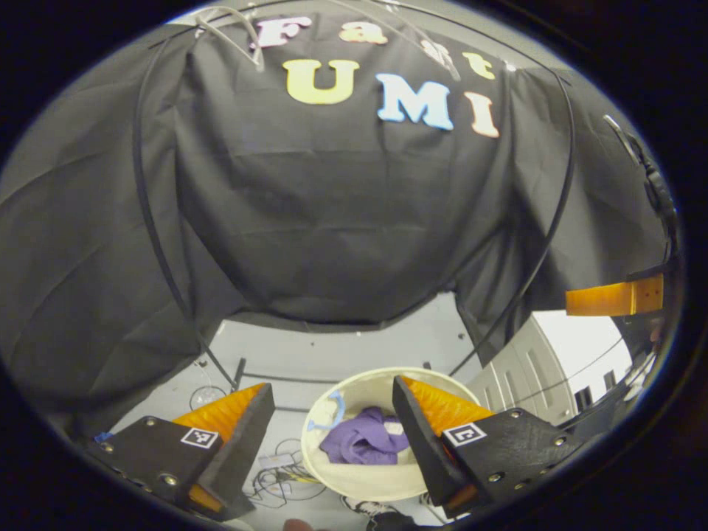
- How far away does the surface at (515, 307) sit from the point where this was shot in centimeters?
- 97.5 cm
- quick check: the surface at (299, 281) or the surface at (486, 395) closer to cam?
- the surface at (486, 395)
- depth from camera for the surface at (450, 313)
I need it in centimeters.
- 123.6 cm
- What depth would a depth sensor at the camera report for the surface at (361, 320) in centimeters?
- 109.7 cm
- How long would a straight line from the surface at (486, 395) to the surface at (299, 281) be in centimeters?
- 91.3 cm
